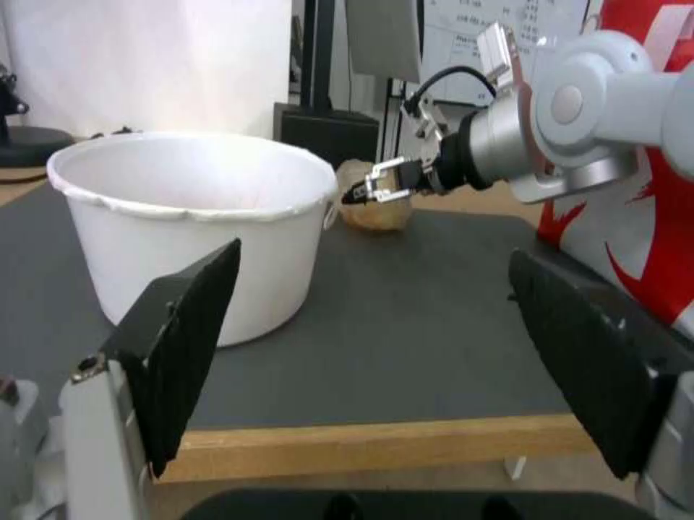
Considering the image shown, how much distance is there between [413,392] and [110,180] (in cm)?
31.8

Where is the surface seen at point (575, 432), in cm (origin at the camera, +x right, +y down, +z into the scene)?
(18.0, 10.3, 27.1)

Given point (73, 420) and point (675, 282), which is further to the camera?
point (675, 282)

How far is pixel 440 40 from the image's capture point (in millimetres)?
2804

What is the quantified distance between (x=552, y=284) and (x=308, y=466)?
0.193 meters

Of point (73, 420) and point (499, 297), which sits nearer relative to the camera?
point (73, 420)

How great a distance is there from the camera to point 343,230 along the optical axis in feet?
1.654

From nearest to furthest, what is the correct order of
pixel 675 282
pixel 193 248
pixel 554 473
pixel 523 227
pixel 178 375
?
pixel 178 375, pixel 193 248, pixel 675 282, pixel 523 227, pixel 554 473

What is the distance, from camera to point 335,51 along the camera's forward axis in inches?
110.30

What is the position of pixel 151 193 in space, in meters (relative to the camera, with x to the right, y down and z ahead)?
(-0.210, -0.053, 0.377)

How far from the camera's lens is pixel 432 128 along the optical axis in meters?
0.431

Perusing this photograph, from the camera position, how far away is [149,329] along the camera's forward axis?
8.1 centimetres

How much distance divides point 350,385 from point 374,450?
4.2 cm

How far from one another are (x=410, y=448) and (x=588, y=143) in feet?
0.817

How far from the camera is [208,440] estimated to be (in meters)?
0.223

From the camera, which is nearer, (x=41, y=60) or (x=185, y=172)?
(x=185, y=172)

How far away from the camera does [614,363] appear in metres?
0.083

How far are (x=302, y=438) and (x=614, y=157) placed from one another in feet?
1.049

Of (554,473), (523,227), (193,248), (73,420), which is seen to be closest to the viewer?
(73,420)

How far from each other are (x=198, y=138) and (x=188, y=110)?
426mm

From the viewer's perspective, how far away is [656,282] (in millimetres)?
381

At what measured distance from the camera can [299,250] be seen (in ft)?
0.935

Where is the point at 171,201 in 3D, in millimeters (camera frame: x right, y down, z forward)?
(-197, -48, 395)
